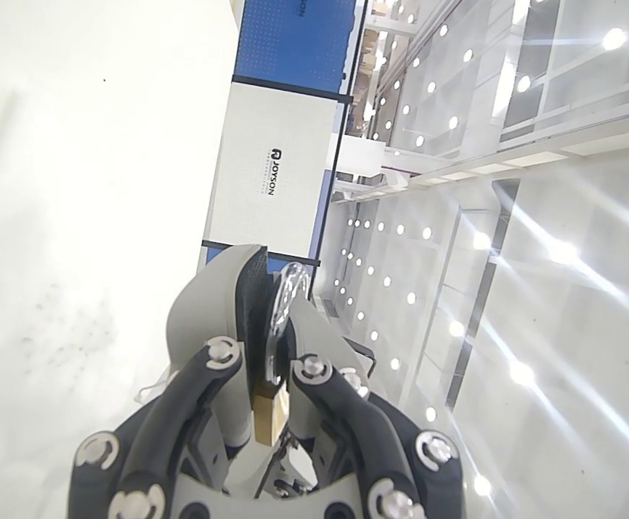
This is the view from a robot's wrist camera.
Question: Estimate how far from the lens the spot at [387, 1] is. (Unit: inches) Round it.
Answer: Estimated at 333 inches.

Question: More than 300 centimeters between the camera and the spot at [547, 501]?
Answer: Yes

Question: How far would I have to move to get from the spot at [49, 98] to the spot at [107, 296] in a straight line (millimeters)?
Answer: Approximately 174 millimeters.

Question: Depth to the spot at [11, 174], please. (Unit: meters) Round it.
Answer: That's 0.16 meters.

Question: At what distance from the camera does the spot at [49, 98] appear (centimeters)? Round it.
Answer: I'd estimate 18 centimeters.

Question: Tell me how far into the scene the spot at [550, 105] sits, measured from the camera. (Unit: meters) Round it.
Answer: Roughly 5.35 meters from the viewpoint.

